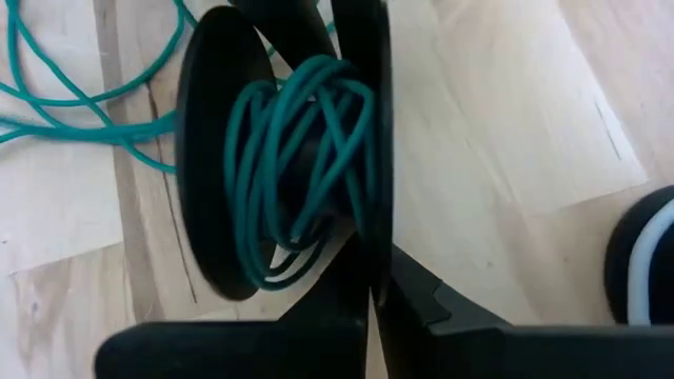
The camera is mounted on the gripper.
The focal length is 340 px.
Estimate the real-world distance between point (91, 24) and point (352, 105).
Straight line: 0.129 m.
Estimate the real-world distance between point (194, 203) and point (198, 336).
Straight line: 0.037 m.
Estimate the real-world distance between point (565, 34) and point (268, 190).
Straight line: 0.126 m.
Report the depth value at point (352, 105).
0.085 m or so.
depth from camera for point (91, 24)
Around 0.140 m.
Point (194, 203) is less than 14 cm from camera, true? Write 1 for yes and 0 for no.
1
